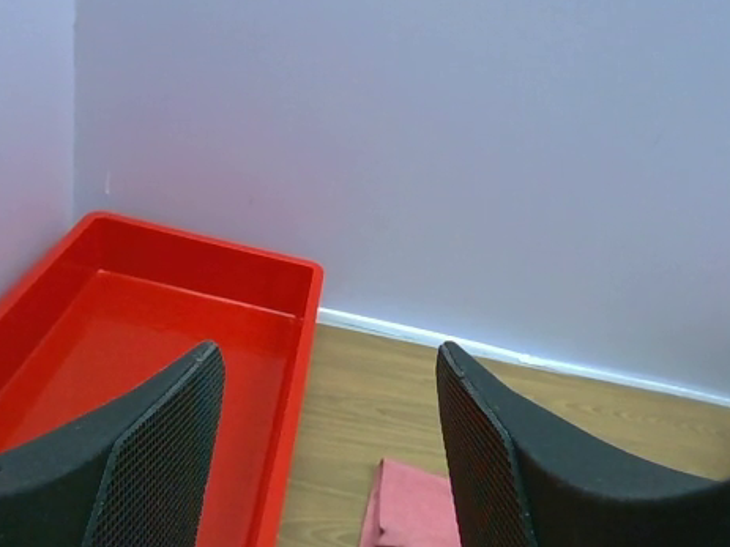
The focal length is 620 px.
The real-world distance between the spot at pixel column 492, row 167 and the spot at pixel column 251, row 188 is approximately twenty-nine centimetres.
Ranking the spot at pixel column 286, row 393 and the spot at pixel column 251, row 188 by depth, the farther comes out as the spot at pixel column 251, row 188.
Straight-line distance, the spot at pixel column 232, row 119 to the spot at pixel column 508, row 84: thirty-one centimetres.
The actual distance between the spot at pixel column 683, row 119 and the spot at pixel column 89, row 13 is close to sixty-five centimetres.
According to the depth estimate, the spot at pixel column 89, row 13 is sixty-four centimetres from the camera.
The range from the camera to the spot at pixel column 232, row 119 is seventy centimetres.
